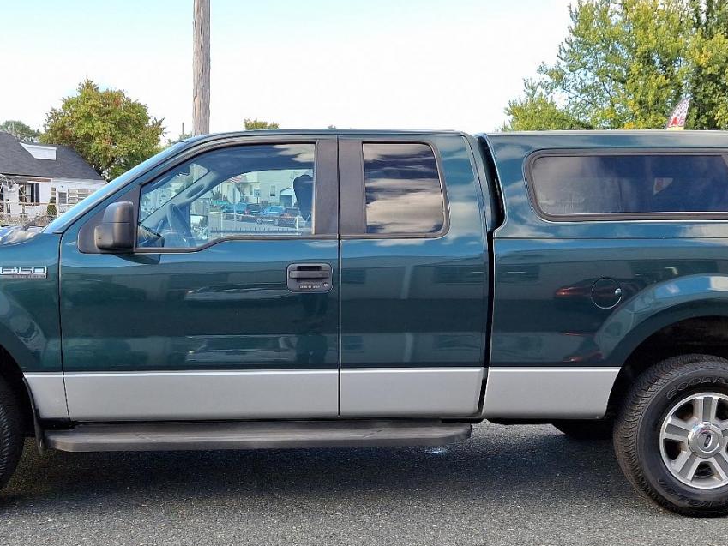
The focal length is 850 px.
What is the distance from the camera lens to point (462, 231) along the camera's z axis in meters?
4.32

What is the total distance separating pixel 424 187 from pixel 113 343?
1755 mm

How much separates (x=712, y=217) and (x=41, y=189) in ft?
196

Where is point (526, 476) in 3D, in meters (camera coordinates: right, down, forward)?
(0.98, 1.23, 5.07)

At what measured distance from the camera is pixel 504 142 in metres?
4.55

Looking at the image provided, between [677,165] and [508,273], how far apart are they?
1118 mm

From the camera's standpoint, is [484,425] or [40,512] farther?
[484,425]

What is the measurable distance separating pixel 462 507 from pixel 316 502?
30.5 inches

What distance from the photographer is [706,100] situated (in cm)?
3625

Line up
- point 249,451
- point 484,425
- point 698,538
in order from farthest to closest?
point 484,425
point 249,451
point 698,538

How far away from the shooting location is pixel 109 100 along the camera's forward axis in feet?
223

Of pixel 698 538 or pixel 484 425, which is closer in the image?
pixel 698 538

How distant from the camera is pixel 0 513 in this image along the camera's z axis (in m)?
4.25

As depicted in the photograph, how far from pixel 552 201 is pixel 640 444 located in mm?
1326

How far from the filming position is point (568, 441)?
5913 millimetres

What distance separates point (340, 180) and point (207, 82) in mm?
6566

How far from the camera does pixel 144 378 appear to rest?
4182mm

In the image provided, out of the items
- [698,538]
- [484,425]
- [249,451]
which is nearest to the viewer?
[698,538]

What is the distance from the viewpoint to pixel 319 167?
175 inches

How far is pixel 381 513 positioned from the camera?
433 centimetres

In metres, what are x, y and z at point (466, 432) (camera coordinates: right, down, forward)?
(0.52, 0.81, 4.27)

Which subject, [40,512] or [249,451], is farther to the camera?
[249,451]

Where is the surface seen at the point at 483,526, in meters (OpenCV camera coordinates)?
(0.59, 1.26, 4.16)
